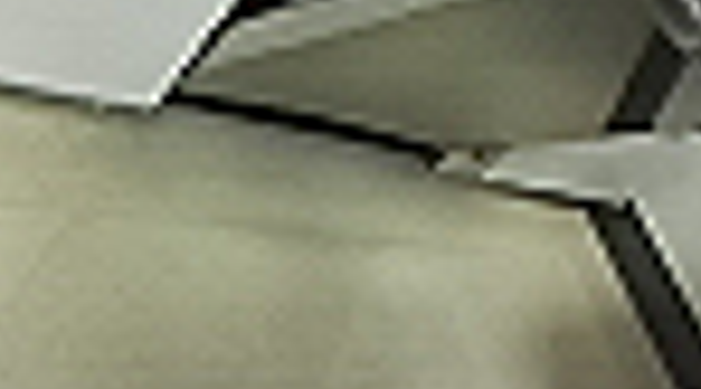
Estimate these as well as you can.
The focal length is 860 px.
If I'm looking through this camera, how far away is the spot at pixel (99, 308)? Round it.
Judging by eye, the spot at pixel (99, 308) is 101 centimetres from the camera.
Estimate, in the real 3D scene, the distance from the spot at pixel (23, 374) to the spot at pixel (478, 222). Round it.
The vector from the spot at pixel (23, 374) to the spot at pixel (478, 222) has a length of 91 centimetres.
Depth of the spot at pixel (61, 128) from the viewer? Round it.
From the lens, the spot at pixel (61, 128) is about 107 centimetres away.
I need the actual distance from the spot at pixel (402, 241) to the spot at pixel (99, 308), not the on-screen one. Round it.
distance from the spot at pixel (402, 241) to the spot at pixel (99, 308) is roughly 56 centimetres
Say which is more distant from the camera: the spot at pixel (137, 42) or the spot at pixel (402, 241).
Checking the spot at pixel (137, 42) against the spot at pixel (402, 241), the farther from the camera turns out to be the spot at pixel (402, 241).
Along the viewing direction, how far away is the spot at pixel (440, 203)? Round it.
The spot at pixel (440, 203) lies at roughly 157 centimetres from the camera.
What depth does the camera see the spot at pixel (478, 222) at? Round it.
The camera sees the spot at pixel (478, 222) at a depth of 160 centimetres.
